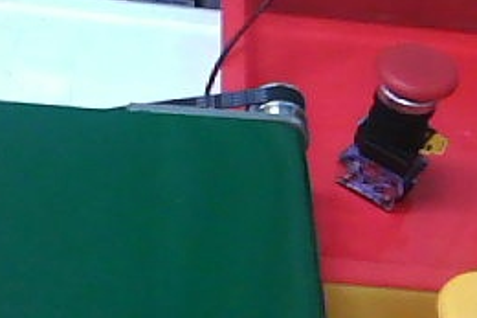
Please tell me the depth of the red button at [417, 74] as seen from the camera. 405mm
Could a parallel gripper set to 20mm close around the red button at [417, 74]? Nope
